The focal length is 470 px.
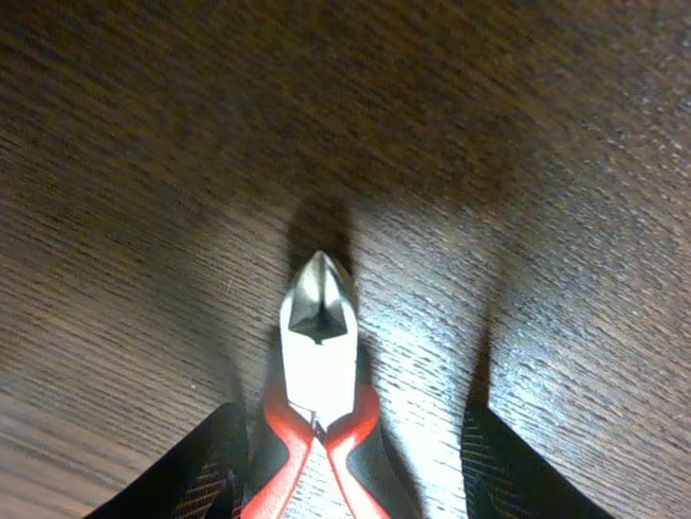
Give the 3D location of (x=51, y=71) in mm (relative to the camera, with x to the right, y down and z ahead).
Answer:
(-44, -28, 69)

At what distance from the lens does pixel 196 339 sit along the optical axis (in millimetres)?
91

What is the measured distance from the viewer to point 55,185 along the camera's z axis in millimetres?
78

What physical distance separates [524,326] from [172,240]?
2.53 inches

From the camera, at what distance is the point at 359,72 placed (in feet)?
0.216

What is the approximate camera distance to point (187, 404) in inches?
3.91

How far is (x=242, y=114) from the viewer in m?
0.070

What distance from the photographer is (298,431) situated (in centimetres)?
7.9

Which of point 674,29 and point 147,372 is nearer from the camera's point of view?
point 674,29

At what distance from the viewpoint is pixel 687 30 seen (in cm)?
6.0

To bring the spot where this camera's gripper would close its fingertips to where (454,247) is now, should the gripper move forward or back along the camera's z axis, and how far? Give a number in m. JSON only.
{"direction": "back", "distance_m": 0.018}

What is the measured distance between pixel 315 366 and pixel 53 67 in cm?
6.0

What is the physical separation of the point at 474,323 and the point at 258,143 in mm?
49

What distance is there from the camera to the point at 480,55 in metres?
0.063

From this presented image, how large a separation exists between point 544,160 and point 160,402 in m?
0.088

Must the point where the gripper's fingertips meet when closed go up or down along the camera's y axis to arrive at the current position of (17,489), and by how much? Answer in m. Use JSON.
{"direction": "down", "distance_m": 0.023}

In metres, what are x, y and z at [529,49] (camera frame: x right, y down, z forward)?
(0.025, -0.028, 0.063)

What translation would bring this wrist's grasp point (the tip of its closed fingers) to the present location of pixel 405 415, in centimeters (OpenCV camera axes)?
(1.1, -0.2, 0.1)

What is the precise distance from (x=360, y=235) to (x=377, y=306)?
0.047 ft

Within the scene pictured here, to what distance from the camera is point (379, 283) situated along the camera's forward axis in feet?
0.268

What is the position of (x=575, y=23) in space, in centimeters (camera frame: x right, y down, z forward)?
(3.0, -3.1, 6.1)

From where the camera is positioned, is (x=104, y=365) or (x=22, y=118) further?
(x=104, y=365)

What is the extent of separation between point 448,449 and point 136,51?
0.307ft

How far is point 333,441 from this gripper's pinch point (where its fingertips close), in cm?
1.7
